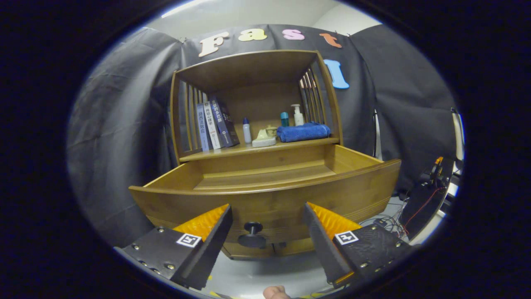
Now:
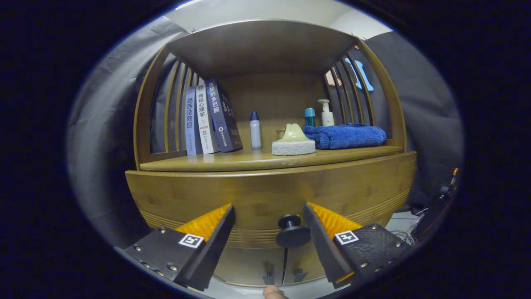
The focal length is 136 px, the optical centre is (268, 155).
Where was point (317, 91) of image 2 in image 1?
[293, 96]
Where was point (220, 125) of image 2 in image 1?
[223, 130]
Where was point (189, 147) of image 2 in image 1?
[204, 146]
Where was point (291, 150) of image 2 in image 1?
[261, 144]
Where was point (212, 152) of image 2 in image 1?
[219, 147]
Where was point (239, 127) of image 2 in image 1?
[236, 128]
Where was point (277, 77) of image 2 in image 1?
[261, 87]
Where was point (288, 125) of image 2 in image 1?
[260, 131]
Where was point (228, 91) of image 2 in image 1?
[226, 102]
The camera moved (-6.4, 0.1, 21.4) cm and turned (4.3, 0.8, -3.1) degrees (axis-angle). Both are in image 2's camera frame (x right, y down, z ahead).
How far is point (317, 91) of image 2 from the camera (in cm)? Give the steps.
In image 1: (293, 96)
Lens distortion: too large to triangulate
Depth by eye ≈ 51.3 cm
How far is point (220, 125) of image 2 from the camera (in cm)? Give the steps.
In image 1: (223, 130)
Lens distortion: too large to triangulate
Depth by eye ≈ 35.2 cm
